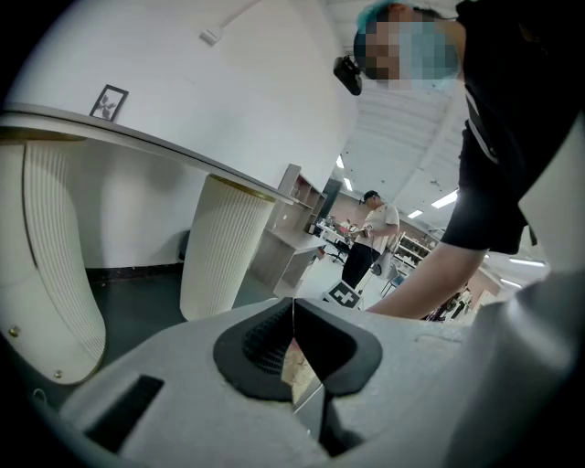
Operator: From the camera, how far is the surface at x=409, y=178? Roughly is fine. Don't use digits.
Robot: Two hundred fifty-nine centimetres.
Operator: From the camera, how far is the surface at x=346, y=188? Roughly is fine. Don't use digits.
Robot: Five hundred twenty centimetres.
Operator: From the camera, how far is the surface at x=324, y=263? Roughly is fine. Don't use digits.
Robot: Three hundred forty-two centimetres.
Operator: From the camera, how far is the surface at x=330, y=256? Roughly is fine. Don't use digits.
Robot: Four hundred thirty-three centimetres.
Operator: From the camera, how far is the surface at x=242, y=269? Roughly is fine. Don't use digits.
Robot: Fifty-six centimetres.
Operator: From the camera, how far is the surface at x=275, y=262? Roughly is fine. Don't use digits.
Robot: One hundred twenty-two centimetres.
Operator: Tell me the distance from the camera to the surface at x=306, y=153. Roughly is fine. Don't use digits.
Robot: One hundred twenty-nine centimetres.
